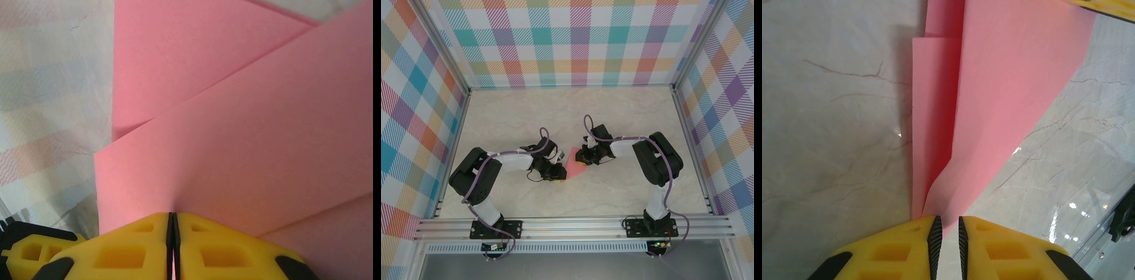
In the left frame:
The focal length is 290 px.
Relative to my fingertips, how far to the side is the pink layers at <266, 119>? 0.7 in to the right
